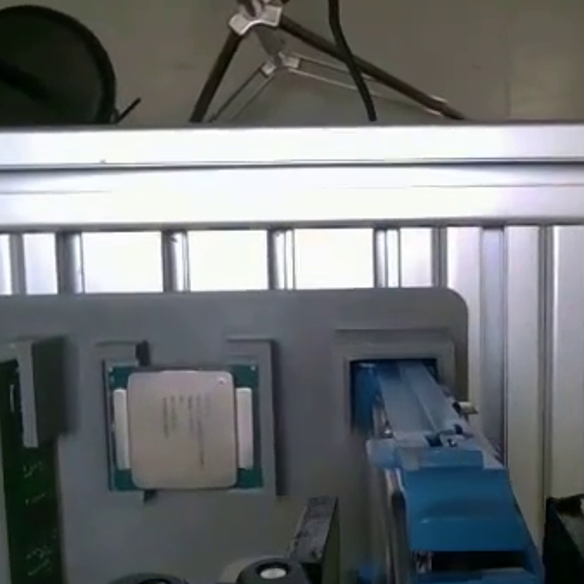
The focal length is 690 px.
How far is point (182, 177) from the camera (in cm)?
25.0
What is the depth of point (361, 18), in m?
1.046
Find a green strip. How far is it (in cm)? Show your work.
Position in the image: (32, 505)
Edge pixels: (4, 502), (57, 498)
Span in pixels = √((57 - 4)² + (502 - 498)²) = 53 px
Real span ≈ 1.8 cm
Distance from the camera = focal length · real span / span in pixels = 690 · 1.8 / 53 = 23.4 cm
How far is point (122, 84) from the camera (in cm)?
103.2
